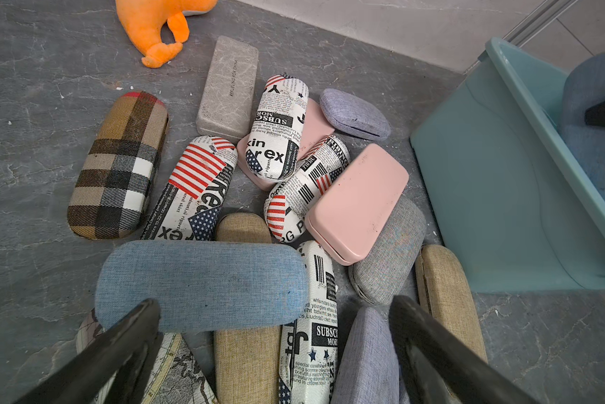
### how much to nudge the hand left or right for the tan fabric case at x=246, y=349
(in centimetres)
Left: 2.5 centimetres.

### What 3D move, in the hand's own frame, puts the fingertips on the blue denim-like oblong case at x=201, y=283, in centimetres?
Left: 5.5 centimetres, then down: 5.5 centimetres, then forward: 6.3 centimetres.

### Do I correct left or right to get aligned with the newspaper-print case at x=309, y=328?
Right.

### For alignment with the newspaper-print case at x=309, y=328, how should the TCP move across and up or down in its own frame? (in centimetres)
Right: 2.8 centimetres, then down: 10.8 centimetres.

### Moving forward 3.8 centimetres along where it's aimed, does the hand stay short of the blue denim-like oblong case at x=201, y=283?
Yep.

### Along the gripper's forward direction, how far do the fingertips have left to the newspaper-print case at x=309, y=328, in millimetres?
66 millimetres.

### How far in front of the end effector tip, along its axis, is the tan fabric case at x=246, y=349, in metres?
0.056 metres.

